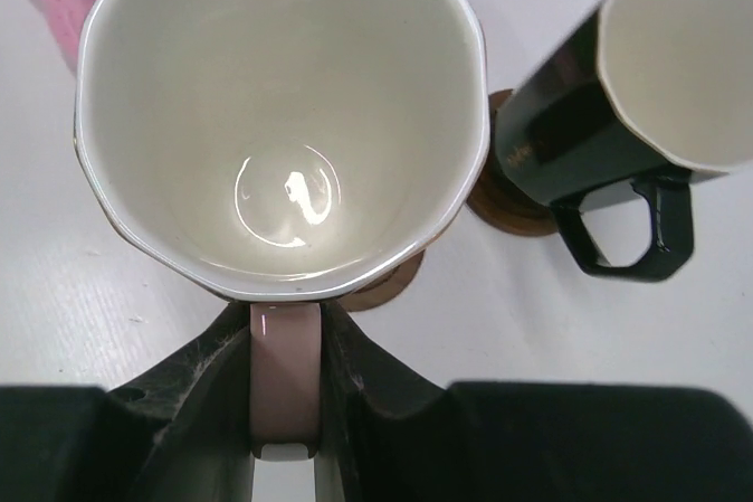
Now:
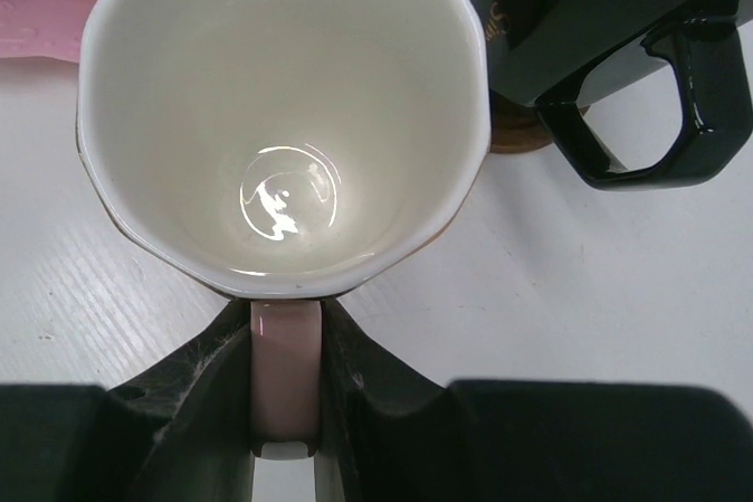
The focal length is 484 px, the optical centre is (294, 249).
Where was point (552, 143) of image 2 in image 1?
[556, 232]
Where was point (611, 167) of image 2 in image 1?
[599, 260]
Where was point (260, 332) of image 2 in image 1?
moved
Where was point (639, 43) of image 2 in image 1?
[629, 182]
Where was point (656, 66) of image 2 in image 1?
[637, 197]
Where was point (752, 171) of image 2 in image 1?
[703, 281]
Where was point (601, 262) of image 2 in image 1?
[581, 333]
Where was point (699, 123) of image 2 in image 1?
[661, 244]
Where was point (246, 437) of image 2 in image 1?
on the gripper
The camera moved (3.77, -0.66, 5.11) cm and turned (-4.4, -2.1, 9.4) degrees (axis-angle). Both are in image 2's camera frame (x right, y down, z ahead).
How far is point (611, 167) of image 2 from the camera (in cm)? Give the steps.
Same point in image 1: (599, 260)
Lens distortion: small
Corrected for the turn = (599, 260) rotated by (4.4, 2.1, -9.4) degrees = (621, 170)
Disparity in x = 621 - 611 = 10 px
Pixels from centre = 621 - 294 = 327 px
Depth = (focal length * move right - pixels from centre * move ahead) / disparity = (484 * 3.77 - 327 * 5.11) / 10 = (1824.68 - 1670.97) / 10 = 153.71 / 10 = 15.4 cm
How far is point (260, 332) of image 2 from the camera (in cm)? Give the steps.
Same point in image 1: it moved, so can't triangulate
Depth by eye: about 9.9 cm
